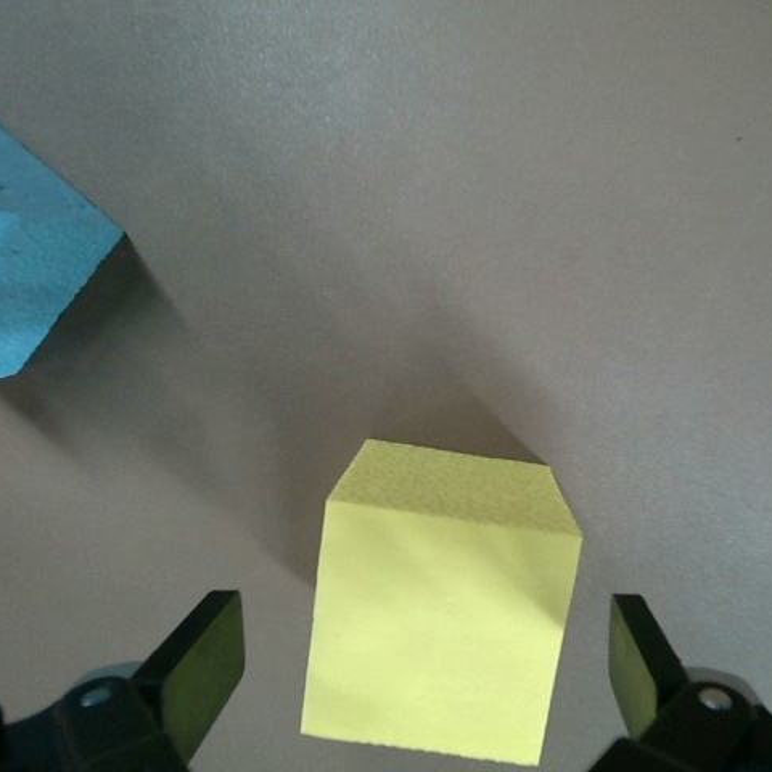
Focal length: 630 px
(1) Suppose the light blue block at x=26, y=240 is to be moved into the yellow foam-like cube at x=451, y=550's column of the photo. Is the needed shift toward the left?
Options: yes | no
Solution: no
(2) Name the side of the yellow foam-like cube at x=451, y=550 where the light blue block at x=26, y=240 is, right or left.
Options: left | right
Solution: left
